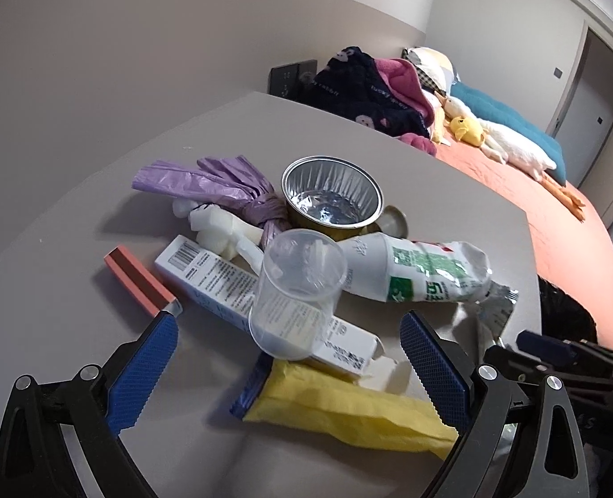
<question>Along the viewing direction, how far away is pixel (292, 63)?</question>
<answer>46.2 centimetres.</answer>
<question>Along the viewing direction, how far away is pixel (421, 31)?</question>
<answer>158.8 centimetres.</answer>
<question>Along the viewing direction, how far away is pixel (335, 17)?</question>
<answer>48.5 centimetres.</answer>
